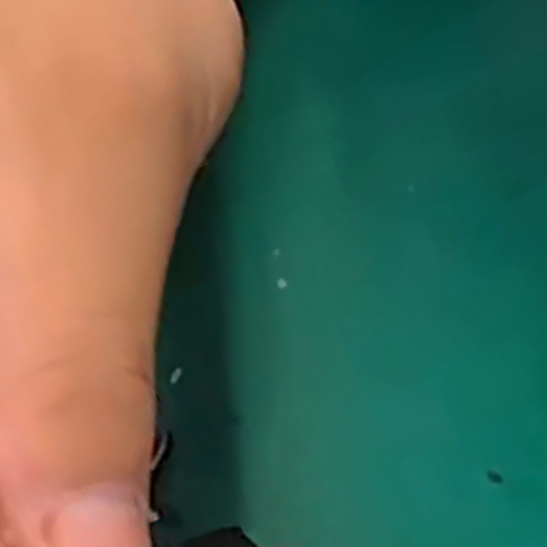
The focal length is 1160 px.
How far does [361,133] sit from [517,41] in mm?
62

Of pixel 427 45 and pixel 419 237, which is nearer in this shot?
pixel 419 237

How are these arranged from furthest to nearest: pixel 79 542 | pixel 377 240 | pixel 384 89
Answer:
1. pixel 384 89
2. pixel 377 240
3. pixel 79 542

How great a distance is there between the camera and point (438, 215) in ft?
1.03

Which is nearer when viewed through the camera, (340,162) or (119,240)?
(119,240)

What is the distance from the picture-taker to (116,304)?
127 mm

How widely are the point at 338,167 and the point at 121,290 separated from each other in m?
0.20

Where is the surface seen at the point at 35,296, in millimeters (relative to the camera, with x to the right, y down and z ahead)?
(-26, 2, 124)

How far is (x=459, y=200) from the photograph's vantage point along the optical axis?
1.040ft

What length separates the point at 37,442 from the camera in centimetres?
12.0

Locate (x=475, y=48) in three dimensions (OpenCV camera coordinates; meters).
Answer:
(0.061, -0.068, 0.352)

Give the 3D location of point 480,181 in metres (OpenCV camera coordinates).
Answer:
(0.057, -0.026, 0.323)

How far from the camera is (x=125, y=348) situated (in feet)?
0.41

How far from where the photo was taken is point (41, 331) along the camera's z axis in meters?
0.12

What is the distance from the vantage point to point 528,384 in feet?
0.94

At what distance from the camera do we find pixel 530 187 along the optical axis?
31.9 centimetres

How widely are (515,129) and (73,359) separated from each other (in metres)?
0.23

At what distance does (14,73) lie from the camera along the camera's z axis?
0.421ft

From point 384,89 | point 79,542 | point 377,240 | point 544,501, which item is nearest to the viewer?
point 79,542

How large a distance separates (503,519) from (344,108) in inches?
4.93
